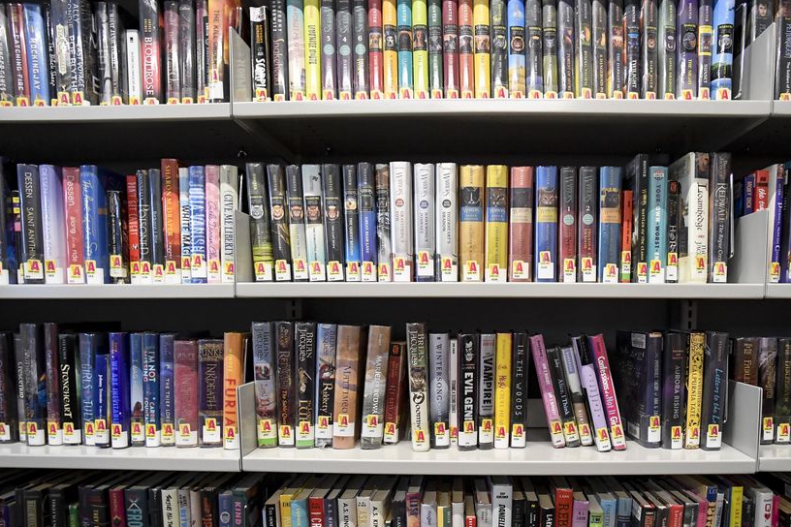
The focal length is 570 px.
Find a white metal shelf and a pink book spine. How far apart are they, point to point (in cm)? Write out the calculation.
White metal shelf: pixel (492, 292), depth ≈ 95.6 cm
Pink book spine: pixel (213, 222), depth ≈ 98.4 cm
Gap in the image plane ≈ 49.4 cm
Depth gap = 98.4 − 95.6 = 2.8 cm
Total distance = √(gap in the image plane² + depth gap²) = √(49.4² + 2.8²) = 49.5 cm
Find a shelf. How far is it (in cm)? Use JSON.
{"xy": [498, 126], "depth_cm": 103.6}
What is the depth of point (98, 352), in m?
1.02
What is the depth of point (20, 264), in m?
1.01
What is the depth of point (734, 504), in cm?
101.9
